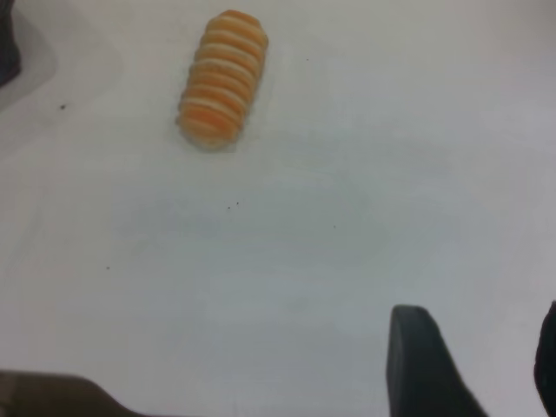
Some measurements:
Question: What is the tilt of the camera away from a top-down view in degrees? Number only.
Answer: 26

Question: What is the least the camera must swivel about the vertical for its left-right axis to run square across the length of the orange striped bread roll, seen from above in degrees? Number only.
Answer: 9

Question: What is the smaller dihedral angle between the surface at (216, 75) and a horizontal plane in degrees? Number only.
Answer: 2

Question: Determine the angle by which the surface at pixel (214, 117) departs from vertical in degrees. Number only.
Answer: 70

